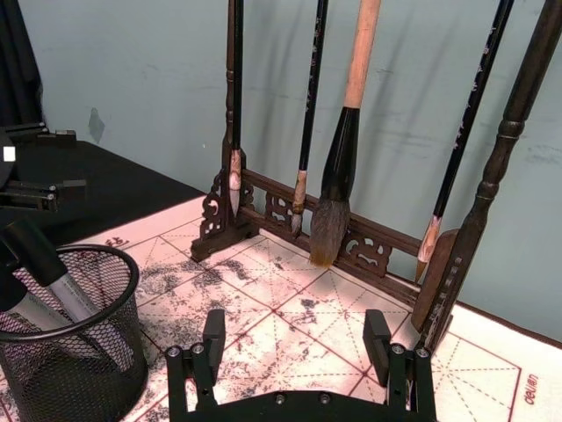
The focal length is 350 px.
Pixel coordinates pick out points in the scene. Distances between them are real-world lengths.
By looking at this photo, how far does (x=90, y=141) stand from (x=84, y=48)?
0.663 feet

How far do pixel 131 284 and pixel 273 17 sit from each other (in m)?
0.361

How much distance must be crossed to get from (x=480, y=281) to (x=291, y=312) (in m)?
0.205

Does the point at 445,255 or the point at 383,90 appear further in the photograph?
the point at 383,90

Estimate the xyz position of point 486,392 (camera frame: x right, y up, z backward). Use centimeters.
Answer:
(16.8, -14.7, -27.8)

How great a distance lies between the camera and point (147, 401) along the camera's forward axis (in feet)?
0.830

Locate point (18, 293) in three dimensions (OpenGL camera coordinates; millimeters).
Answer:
(-159, -50, -209)

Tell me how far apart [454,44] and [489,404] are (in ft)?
1.020

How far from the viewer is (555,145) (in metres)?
0.298

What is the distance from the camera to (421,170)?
371 mm

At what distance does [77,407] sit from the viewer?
215mm

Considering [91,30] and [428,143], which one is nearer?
[428,143]

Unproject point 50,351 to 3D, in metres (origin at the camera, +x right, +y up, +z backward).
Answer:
(-0.126, -0.078, -0.190)

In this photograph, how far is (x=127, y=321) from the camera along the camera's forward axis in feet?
0.741

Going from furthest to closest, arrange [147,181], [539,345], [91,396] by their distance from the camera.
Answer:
[147,181] → [539,345] → [91,396]

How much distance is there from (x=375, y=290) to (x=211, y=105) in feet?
1.185

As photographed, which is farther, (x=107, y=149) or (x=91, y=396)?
(x=107, y=149)

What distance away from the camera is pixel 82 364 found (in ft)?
0.670

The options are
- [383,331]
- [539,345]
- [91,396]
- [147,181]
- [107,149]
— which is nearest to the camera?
[383,331]

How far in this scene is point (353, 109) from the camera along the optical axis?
254 mm

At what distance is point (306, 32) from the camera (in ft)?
1.316

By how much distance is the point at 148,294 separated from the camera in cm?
35.5
